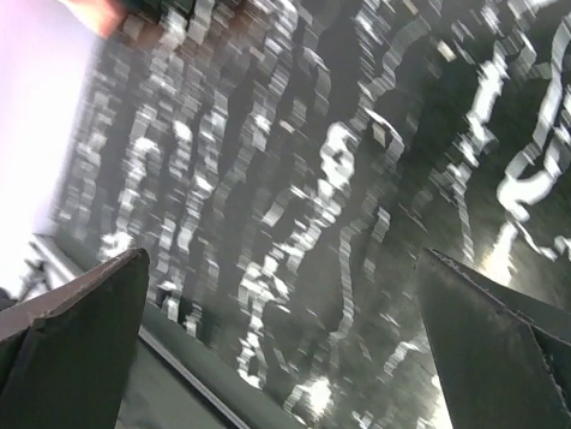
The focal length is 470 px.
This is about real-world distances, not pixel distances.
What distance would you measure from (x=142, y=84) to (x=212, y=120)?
0.583 feet

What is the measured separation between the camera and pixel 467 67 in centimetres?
26.8

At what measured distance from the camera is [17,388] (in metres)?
0.08

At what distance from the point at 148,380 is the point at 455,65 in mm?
381

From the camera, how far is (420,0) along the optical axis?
0.30 meters

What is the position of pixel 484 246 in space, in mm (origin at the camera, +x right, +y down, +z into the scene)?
(104, 17, 247)

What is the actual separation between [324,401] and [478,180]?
6.59 inches

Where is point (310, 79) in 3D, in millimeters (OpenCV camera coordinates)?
(19, -104, 360)

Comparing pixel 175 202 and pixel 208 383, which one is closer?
pixel 208 383

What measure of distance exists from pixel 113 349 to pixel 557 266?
19.9 cm

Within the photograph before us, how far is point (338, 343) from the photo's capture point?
0.30 meters

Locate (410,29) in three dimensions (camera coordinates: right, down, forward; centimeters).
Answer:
(8.2, -12.0, 30.1)

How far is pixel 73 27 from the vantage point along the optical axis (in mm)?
721

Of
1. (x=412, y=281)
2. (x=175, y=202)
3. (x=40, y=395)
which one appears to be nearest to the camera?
(x=40, y=395)

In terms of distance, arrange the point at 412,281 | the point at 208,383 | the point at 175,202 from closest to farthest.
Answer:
the point at 412,281
the point at 208,383
the point at 175,202

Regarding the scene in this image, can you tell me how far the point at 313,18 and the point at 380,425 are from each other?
29.5 cm

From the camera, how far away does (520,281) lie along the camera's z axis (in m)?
0.23

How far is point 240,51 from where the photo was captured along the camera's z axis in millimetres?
433

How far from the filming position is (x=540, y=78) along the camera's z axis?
0.781 feet

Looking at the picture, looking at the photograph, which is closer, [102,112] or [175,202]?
[175,202]

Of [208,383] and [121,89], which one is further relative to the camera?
[121,89]

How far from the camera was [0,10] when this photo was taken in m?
0.66

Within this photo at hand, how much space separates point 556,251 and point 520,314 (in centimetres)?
15.4
